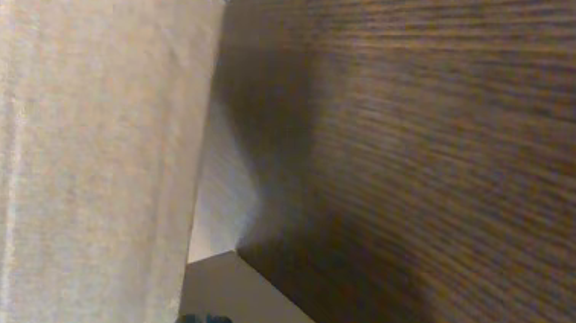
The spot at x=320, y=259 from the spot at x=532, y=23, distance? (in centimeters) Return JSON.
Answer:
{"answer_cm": 13}
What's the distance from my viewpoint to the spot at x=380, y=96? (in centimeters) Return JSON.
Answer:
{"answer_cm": 14}
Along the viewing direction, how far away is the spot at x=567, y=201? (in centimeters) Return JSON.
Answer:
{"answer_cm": 10}
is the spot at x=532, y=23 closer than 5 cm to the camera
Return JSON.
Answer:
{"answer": false}
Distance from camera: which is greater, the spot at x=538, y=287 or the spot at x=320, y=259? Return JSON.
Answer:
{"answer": "spot at x=320, y=259"}
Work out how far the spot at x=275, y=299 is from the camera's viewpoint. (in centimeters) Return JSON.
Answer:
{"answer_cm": 24}
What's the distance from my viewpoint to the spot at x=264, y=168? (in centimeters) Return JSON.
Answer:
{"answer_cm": 23}
